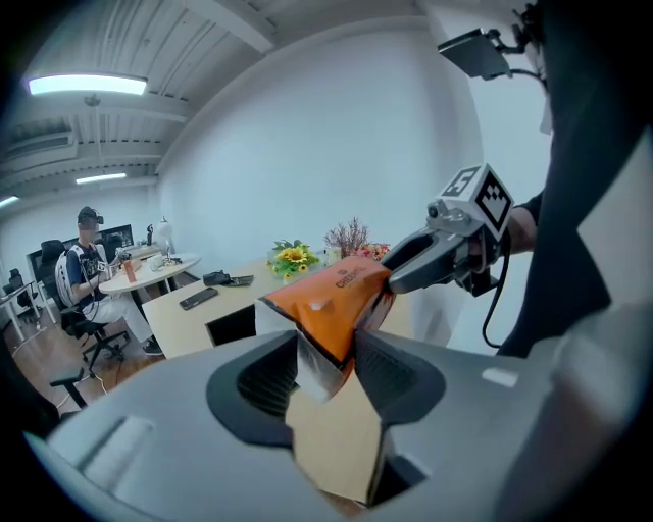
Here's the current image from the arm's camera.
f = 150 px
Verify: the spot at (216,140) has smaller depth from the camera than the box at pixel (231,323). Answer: no
